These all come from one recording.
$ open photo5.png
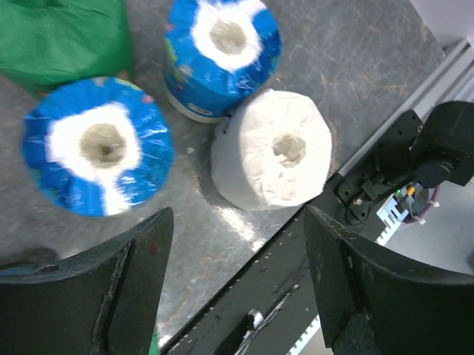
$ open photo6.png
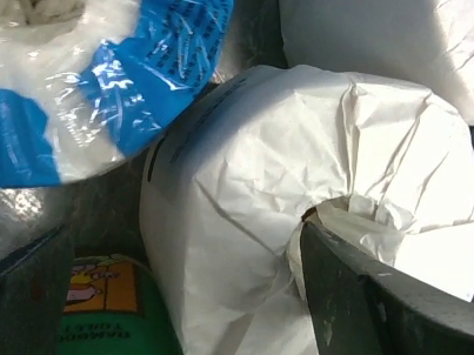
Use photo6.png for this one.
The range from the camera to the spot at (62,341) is fourteen centimetres.
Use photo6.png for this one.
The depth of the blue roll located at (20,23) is eleven centimetres.
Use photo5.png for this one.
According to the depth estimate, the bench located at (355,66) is forty-four centimetres from the camera.
